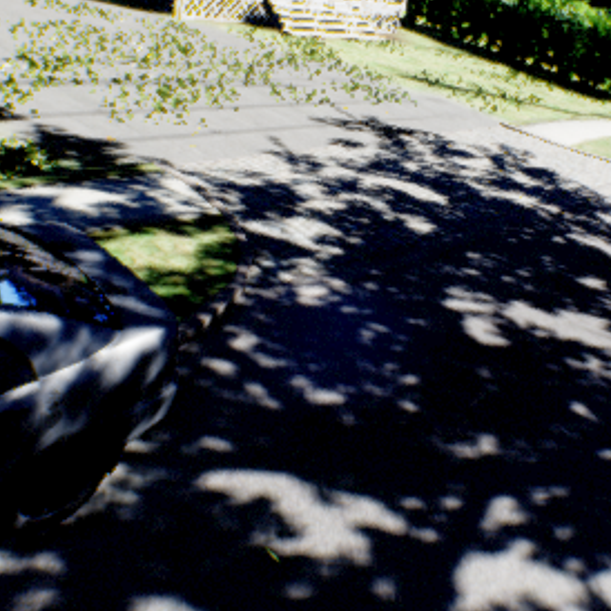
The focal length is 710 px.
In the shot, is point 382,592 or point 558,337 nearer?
point 382,592

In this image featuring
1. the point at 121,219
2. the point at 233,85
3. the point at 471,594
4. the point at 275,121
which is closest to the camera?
the point at 471,594

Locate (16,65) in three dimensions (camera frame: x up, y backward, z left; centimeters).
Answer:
(422, -1251, 494)

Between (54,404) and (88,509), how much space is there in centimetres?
102

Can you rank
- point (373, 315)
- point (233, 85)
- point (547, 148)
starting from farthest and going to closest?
point (547, 148) > point (233, 85) > point (373, 315)

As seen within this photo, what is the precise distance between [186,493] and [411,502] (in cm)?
164

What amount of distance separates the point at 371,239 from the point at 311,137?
4.06 meters

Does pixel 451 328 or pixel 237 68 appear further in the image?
pixel 237 68

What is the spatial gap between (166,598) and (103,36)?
1396cm

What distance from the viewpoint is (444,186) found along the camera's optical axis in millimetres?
11695

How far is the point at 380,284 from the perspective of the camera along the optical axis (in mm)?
8391

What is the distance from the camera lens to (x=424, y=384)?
6867mm

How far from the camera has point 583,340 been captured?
8223 mm

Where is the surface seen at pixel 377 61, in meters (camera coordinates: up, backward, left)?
(7.36, -20.43, -2.21)

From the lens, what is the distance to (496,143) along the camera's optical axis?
1500 cm

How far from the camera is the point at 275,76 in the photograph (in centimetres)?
1598

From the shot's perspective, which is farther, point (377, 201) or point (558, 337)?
point (377, 201)

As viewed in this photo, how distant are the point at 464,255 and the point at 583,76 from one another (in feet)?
64.0

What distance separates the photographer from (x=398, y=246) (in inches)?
369

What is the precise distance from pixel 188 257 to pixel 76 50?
8.43 m

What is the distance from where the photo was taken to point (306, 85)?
52.2 feet

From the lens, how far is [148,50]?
1554cm

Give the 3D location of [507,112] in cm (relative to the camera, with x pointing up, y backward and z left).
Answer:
(523, -1825, -549)
